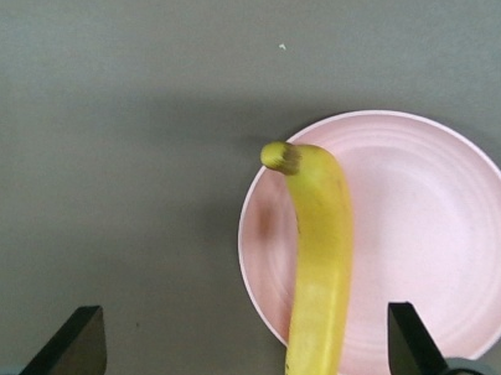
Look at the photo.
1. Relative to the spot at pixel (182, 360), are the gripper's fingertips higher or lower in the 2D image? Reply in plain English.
The gripper's fingertips are higher in the 2D image.
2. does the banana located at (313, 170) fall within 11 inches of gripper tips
Yes
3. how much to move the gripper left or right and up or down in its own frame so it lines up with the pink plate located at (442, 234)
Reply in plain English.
Move 5.0 inches to the right and 1.1 inches down.
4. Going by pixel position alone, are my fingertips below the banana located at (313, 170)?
Yes.
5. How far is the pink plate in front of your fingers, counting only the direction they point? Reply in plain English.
6.7 inches forward.
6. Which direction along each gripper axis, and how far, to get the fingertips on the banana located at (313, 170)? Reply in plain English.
In the gripper's own frame, the offset from the fingertips to the banana located at (313, 170) is 1.4 inches to the right, 0.9 inches up and 5.8 inches forward.
